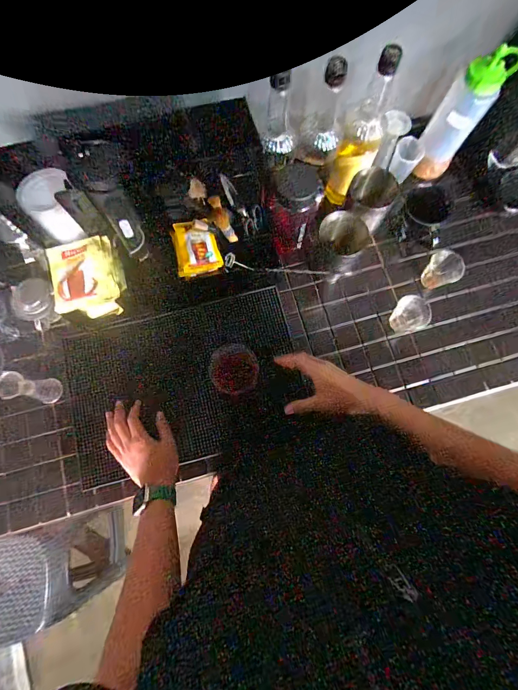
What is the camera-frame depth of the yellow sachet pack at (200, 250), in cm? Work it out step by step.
Opposite edges: (191, 222), (201, 276)
Actual span across the line of sight: about 9.8 cm
Apparent span = sqrt((201 - 191)^2 + (276 - 222)^2) = 55 px
Focal length: about 320 px
Depth = focal length * actual span / apparent span = 320 * 9.8 / 55 = 57.0 cm
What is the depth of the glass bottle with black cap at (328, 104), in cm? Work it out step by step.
Opposite edges: (337, 54), (323, 153)
Actual span across the line of sight: about 15.9 cm
Apparent span = sqrt((337 - 323)^2 + (153 - 54)^2) = 100 px
Depth = focal length * actual span / apparent span = 320 * 15.9 / 100 = 50.9 cm
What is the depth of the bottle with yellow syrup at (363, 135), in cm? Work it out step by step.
Opposite edges: (391, 43), (338, 207)
Actual span across the line of sight: about 30.4 cm
Apparent span = sqrt((391 - 338)^2 + (207 - 43)^2) = 172 px
Depth = focal length * actual span / apparent span = 320 * 30.4 / 172 = 56.6 cm
